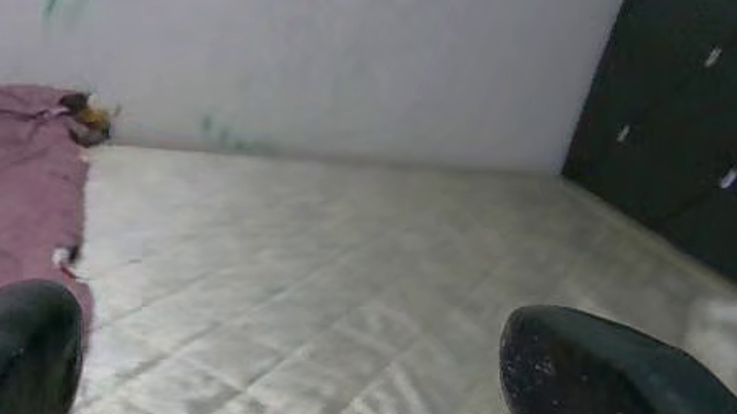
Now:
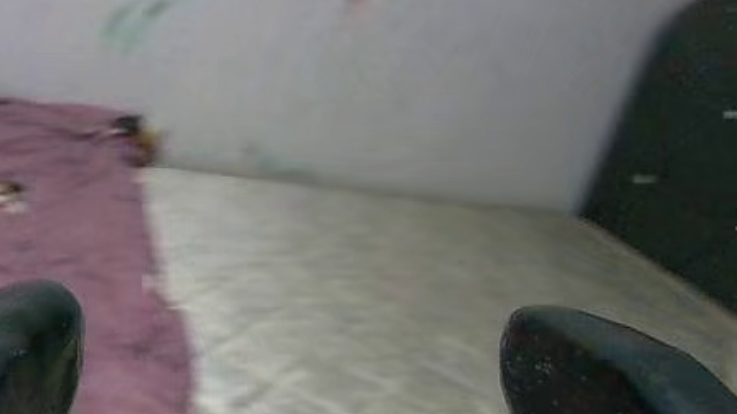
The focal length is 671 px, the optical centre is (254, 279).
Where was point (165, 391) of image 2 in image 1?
hidden
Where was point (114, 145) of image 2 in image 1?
[60, 125]
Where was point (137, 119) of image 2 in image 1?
[86, 97]
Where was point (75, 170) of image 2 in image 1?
[13, 150]
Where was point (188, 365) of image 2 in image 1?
[87, 337]
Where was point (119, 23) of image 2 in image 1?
[59, 0]
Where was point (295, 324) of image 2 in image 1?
[212, 295]
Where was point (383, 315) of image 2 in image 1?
[311, 284]
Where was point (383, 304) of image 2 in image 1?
[315, 273]
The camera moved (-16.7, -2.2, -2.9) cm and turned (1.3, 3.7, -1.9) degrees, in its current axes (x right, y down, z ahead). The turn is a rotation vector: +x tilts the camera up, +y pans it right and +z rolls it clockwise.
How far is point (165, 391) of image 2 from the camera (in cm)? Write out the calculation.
Same point in image 1: hidden, so can't triangulate
Estimated depth ~ 68.8 cm
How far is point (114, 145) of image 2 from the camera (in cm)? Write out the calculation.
Same point in image 1: (60, 125)
Lens distortion: small
Corrected for the turn = (60, 125) rotated by (-1.3, -3.7, 1.9) degrees = (18, 131)
Disparity in x = 18 - 114 = -96 px
Pixels from centre = 18 - 254 = -236 px
Depth = (focal length * move right - pixels from centre * move ahead) / disparity = (671 * (-16.7) - (-236) * (-2.9)) / (-96) = (-11205.7 - 684.4) / (-96) = -11890.1 / (-96) = 123.9 cm
